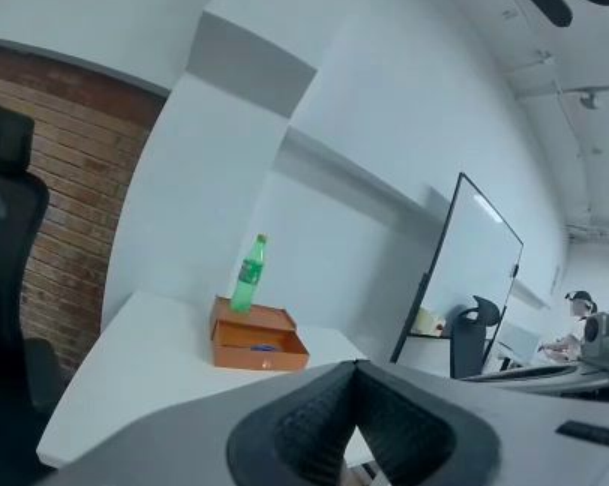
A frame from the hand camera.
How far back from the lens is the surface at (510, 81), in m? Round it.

around 1.27 m

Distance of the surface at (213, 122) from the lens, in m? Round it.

around 0.70 m

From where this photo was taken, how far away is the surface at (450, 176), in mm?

around 1122 mm

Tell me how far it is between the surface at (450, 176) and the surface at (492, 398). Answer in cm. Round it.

around 140 cm

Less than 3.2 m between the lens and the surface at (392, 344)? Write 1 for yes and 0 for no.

1

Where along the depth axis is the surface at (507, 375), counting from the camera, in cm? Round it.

around 11 cm

